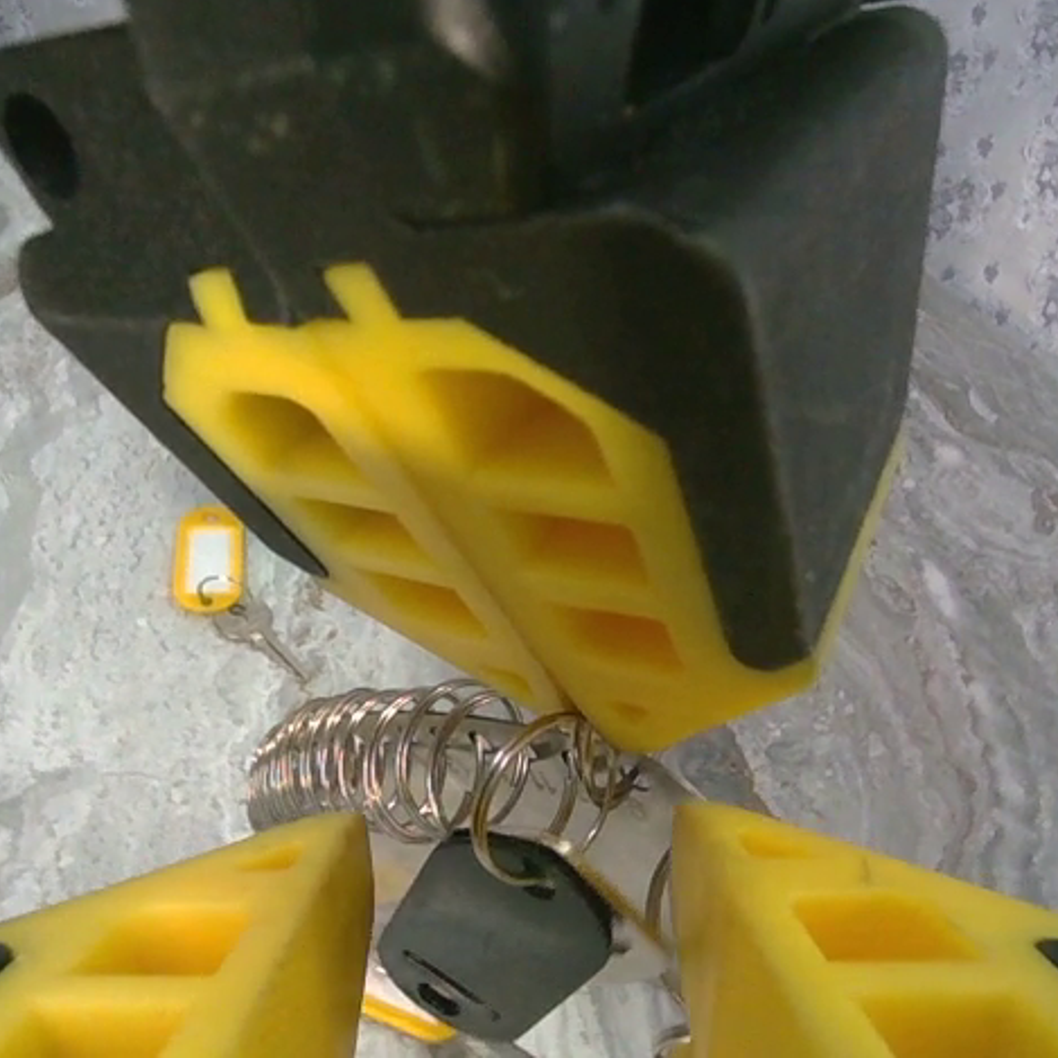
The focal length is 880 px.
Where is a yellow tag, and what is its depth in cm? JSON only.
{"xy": [208, 567], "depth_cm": 29.4}
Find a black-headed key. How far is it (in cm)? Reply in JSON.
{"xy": [492, 937], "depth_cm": 10.1}
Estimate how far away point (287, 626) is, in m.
0.290
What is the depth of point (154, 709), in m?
0.259
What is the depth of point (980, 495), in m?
0.443
